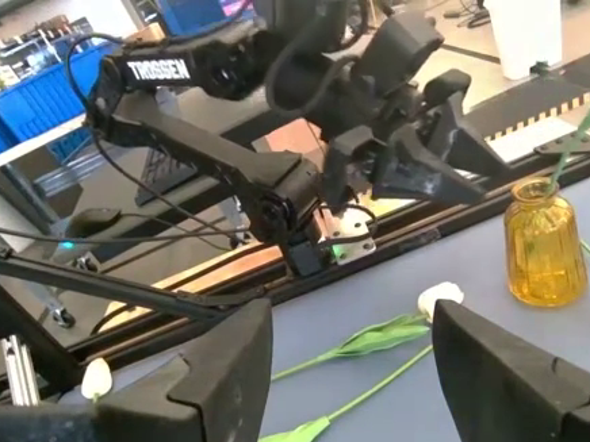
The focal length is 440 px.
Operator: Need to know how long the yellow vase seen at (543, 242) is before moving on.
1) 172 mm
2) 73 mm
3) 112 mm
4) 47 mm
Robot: 3) 112 mm
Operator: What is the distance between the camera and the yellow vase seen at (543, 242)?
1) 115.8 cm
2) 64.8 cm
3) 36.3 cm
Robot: 3) 36.3 cm
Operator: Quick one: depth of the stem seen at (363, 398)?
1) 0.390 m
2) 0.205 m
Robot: 1) 0.390 m
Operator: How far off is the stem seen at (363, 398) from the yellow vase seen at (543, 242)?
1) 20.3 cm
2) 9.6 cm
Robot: 1) 20.3 cm
